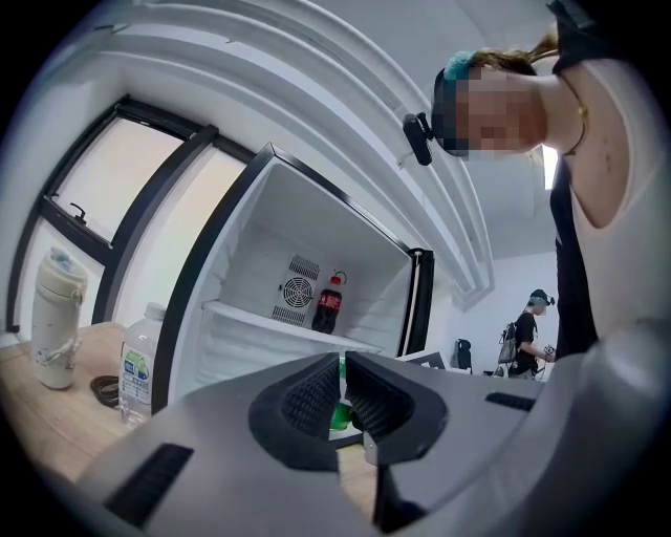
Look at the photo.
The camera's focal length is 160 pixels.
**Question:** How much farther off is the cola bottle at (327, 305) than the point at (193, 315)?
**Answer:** Around 262 millimeters

